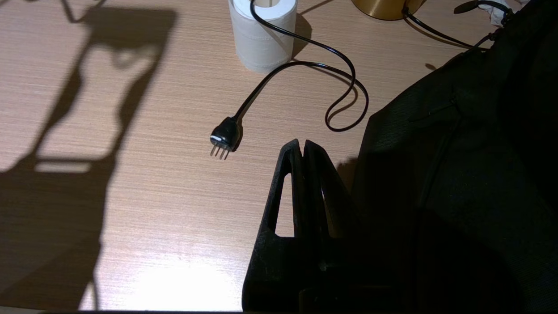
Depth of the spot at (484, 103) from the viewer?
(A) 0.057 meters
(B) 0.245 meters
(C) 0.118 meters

(B) 0.245 meters

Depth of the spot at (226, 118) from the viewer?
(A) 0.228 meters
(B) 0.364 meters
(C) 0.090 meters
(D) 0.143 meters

(B) 0.364 meters

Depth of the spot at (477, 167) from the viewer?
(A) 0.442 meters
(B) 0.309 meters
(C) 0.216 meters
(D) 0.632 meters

(C) 0.216 meters

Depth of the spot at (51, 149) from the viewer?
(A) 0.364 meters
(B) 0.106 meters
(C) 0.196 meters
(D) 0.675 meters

(A) 0.364 meters

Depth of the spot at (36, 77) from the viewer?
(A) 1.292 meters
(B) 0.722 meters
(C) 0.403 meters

(C) 0.403 meters

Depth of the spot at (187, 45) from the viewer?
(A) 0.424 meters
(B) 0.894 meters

(A) 0.424 meters

